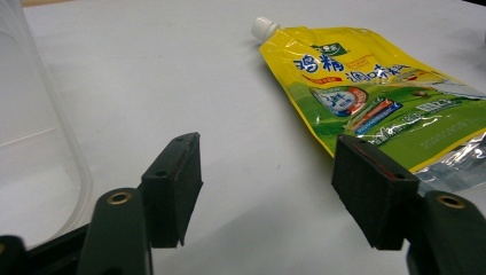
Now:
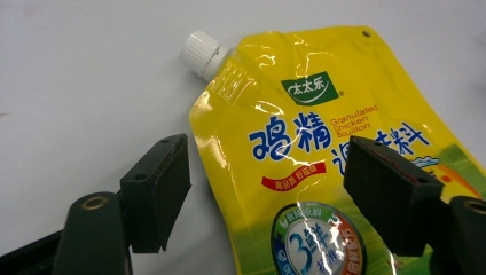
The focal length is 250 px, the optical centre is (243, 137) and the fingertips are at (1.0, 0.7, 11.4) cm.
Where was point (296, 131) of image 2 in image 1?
[321, 61]
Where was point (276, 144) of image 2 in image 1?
[309, 66]
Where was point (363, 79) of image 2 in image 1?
[363, 46]
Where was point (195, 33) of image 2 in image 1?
[259, 17]
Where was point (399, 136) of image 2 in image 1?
[391, 69]
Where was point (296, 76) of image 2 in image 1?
[318, 44]
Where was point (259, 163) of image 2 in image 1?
[300, 71]
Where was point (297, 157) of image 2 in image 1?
[323, 73]
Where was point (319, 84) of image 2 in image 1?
[334, 48]
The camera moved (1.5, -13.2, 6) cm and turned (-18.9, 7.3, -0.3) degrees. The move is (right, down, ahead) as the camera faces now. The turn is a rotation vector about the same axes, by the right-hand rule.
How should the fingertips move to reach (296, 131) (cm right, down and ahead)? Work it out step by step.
In image 1: (321, 61)
Lens distortion: small
Without the rotation = (321, 61) rotated by (18.9, -7.3, 0.3) degrees = (298, -38)
Disparity in y = -38 - 131 = -169 px
Pixels from centre = -38 - 137 = -175 px
Depth = (focal length * move down - pixels from centre * move ahead) / disparity = (250 * (-13.2) - (-175) * 6) / (-169) = (-3300 - (-1050)) / (-169) = -2250 / (-169) = 13.3 cm
Right of the camera = (x - centre x) * depth / focal length = (296 - 243) * 13.3 / 250 = 2.8 cm
Down from the camera = (y - centre y) * depth / focal length = (131 - 137) * 13.3 / 250 = -0.3 cm
Offset = (right, down, depth) - fingertips = (2.8, -0.3, 13.3) - (1.0, 0.7, 11.4) = (1.8, -1.0, 1.9) cm
Would the fingertips close on that exact spot? no
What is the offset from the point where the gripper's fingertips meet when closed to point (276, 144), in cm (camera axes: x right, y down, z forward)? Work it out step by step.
In image 1: (309, 66)
Lens distortion: small
Without the rotation = (309, 66) rotated by (18.9, -7.3, 0.3) degrees = (284, -32)
Disparity in y = -32 - 144 = -176 px
Pixels from centre = -32 - 137 = -169 px
Depth = (focal length * move down - pixels from centre * move ahead) / disparity = (250 * (-13.2) - (-169) * 6) / (-176) = (-3300 - (-1014)) / (-176) = -2286 / (-176) = 13.0 cm
Right of the camera = (x - centre x) * depth / focal length = (276 - 243) * 13.0 / 250 = 1.7 cm
Down from the camera = (y - centre y) * depth / focal length = (144 - 137) * 13.0 / 250 = 0.4 cm
Offset = (right, down, depth) - fingertips = (1.7, 0.4, 13.0) - (1.0, 0.7, 11.4) = (0.7, -0.3, 1.6) cm
Would the fingertips close on that exact spot? no
